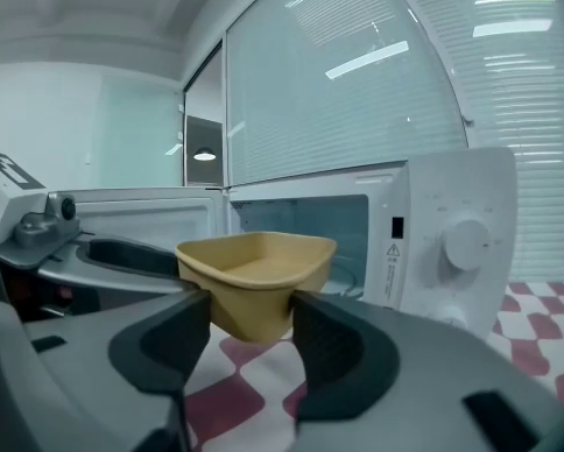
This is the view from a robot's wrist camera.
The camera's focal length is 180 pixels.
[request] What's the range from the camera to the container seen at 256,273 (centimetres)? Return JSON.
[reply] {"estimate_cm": 16.0}
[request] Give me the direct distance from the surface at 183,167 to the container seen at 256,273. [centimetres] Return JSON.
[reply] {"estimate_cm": 179.9}
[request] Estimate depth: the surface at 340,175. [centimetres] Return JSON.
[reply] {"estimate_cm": 20.6}
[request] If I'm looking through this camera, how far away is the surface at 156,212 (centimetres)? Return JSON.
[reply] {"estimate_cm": 26.4}
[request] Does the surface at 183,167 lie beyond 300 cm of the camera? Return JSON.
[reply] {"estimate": false}
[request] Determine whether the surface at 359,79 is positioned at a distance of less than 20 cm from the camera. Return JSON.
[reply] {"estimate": false}
